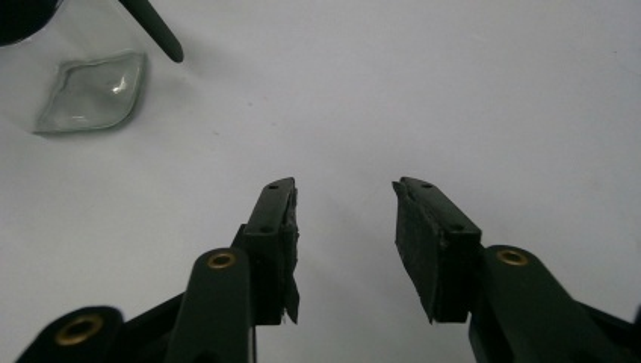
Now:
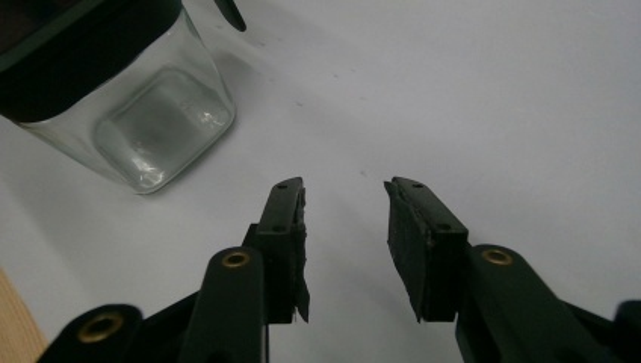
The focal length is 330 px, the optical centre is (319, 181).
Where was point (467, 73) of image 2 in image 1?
[367, 91]
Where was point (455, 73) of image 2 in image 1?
[356, 92]
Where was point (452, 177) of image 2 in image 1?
[352, 189]
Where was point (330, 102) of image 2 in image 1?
[243, 127]
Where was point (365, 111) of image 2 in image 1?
[274, 133]
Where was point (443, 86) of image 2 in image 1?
[345, 105]
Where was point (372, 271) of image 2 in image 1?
hidden
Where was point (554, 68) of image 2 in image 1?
[442, 82]
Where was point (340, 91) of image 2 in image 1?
[253, 116]
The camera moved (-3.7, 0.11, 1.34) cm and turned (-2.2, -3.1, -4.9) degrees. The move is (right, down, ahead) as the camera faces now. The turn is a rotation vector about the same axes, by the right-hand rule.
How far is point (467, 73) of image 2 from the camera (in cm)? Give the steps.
In image 1: (367, 91)
Lens distortion: small
Corrected for the turn = (367, 91) rotated by (2.2, 3.1, 4.9) degrees = (394, 82)
Parallax in x = 394 − 467 = -73 px
Pixels from centre = 394 − 319 = 75 px
Depth = (focal length × move right − pixels from centre × move ahead) / parallax = (330 × (-3.7) − 75 × 1.34) / (-73) = (-1221 − 100.5) / (-73) = -1321.5 / (-73) = 18.1 cm
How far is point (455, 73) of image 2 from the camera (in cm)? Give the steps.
In image 1: (356, 92)
Lens distortion: small
Corrected for the turn = (356, 92) rotated by (2.2, 3.1, 4.9) degrees = (383, 82)
Parallax in x = 383 − 455 = -72 px
Pixels from centre = 383 − 319 = 64 px
Depth = (focal length × move right − pixels from centre × move ahead) / parallax = (330 × (-3.7) − 64 × 1.34) / (-72) = (-1221 − 85.76) / (-72) = -1306.76 / (-72) = 18.1 cm
